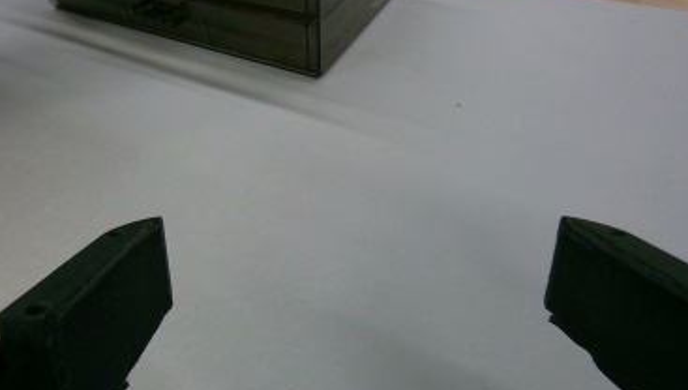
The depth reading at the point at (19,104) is 22.8 cm.
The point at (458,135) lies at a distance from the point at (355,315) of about 11.3 cm.
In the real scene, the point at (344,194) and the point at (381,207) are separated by 1.8 cm, point to point.
